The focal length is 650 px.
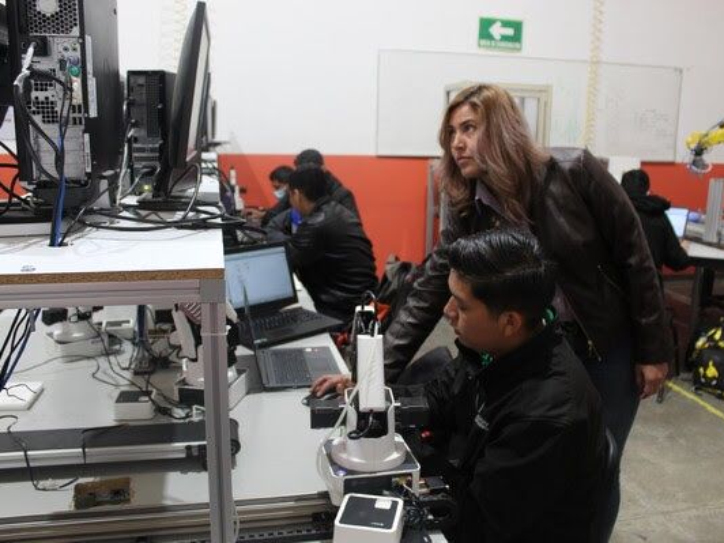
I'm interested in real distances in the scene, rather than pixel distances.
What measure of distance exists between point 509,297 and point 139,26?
4.68m

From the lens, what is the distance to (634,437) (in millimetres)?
3107

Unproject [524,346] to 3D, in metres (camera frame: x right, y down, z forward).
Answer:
(0.32, 0.15, 1.28)

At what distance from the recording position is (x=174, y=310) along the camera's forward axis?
146 cm

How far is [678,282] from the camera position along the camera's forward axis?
6.09 meters

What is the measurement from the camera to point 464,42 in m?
5.55

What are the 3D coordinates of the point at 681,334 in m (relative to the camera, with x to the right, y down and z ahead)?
(2.27, 0.44, 4.59)

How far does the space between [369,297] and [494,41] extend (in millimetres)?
4903

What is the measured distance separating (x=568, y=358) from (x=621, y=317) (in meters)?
0.56

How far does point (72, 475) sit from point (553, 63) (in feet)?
17.8

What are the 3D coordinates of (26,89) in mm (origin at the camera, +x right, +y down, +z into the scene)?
(-601, -327, 1160)

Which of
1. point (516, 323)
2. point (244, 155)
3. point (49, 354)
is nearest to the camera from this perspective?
point (516, 323)

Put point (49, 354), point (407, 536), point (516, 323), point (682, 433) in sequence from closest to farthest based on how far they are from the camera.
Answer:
point (407, 536), point (516, 323), point (49, 354), point (682, 433)

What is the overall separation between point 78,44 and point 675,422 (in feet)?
10.4

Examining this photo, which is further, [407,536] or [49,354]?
[49,354]

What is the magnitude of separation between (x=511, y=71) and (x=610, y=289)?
4348mm

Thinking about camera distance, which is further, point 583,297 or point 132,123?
point 132,123

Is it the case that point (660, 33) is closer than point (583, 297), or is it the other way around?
point (583, 297)

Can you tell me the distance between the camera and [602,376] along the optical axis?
5.92 ft

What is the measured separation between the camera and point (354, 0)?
5313 millimetres

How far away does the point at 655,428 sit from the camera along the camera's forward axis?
126 inches

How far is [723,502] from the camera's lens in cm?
254

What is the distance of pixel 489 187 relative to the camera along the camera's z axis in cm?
174
